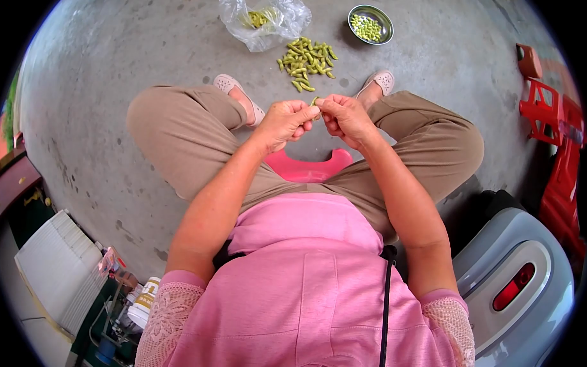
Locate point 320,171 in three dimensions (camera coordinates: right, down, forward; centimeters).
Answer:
(6.5, -2.9, 47.6)

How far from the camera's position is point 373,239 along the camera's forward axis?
0.298 m

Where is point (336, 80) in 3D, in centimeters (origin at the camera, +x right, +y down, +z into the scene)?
(13.8, -33.2, 56.2)

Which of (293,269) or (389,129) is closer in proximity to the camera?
(293,269)

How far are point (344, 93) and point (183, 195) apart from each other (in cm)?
54.5

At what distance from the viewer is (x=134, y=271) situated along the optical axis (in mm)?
1078

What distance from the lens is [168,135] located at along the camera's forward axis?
0.770ft

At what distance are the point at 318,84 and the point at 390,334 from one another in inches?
25.24

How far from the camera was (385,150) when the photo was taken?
0.274m

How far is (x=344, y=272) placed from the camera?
190 mm

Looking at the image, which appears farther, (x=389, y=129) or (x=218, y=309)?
(x=389, y=129)

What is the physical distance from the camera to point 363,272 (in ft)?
0.618

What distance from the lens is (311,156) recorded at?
2.185 feet

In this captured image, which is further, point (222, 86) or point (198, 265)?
point (222, 86)

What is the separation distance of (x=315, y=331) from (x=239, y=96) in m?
0.560

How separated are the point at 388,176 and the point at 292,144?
42.5 centimetres

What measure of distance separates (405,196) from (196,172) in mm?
321

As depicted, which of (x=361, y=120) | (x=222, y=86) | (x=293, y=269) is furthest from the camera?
(x=222, y=86)

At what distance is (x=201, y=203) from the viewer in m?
0.259

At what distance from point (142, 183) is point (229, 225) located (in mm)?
721

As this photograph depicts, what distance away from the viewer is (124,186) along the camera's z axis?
712 mm

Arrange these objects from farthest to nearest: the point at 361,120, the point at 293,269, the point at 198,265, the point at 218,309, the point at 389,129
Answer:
the point at 389,129, the point at 361,120, the point at 198,265, the point at 293,269, the point at 218,309

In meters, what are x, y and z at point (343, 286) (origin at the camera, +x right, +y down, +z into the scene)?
(0.051, 0.104, 0.175)
